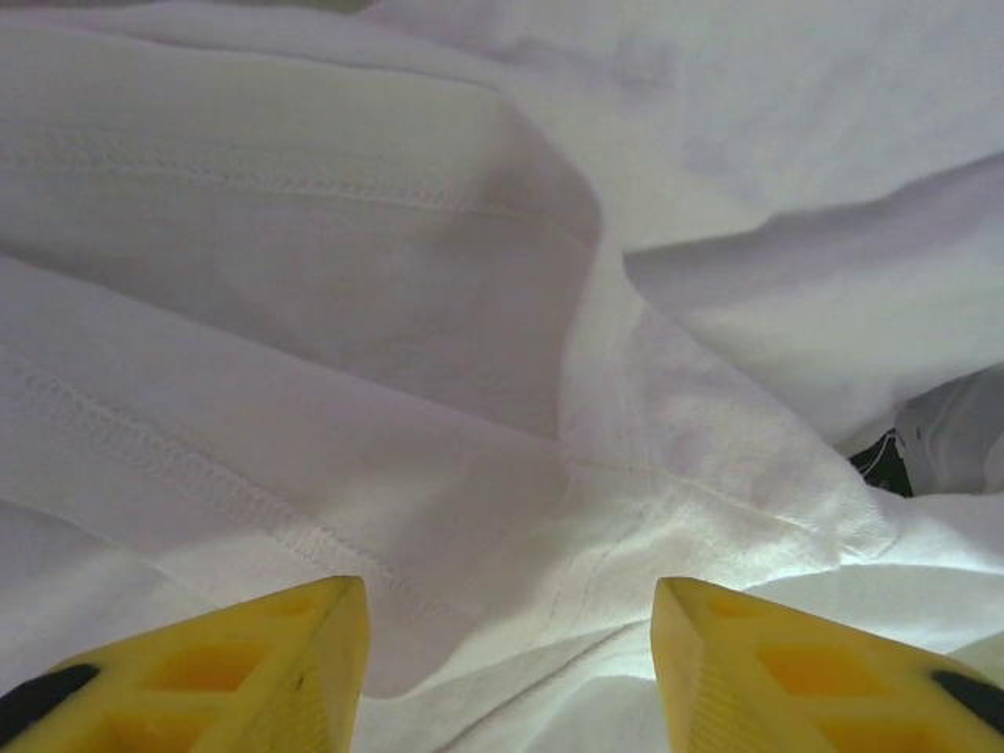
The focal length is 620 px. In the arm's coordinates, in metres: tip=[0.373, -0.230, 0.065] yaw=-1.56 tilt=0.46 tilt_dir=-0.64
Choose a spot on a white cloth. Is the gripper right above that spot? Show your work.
White cloth: at (325, 325)
Where the gripper would land: (460, 492)
Gap right in the picture ~ -0.026 m
Gap up in the picture ~ 0.034 m
Picture right, in the arm's axes = (cos(yaw), sin(yaw)) = (cos(-1.56), sin(-1.56)) = (0.011, -1.000)
Picture up, in the arm's axes = (-sin(yaw), cos(yaw)) = (1.000, 0.011)
Move = gap right * picture right + gap up * picture up = -0.026 * (0.011, -1.000) + 0.034 * (1.000, 0.011) = (0.034, 0.026) m
New position = tip + move = (0.373, -0.230) + (0.034, 0.026) = (0.407, -0.204) m
Distance to move = sqrt(0.034**2 + 0.026**2) = 0.043 m
Lined up (within 0.02 m)? 0.043 >= 0.02, so no
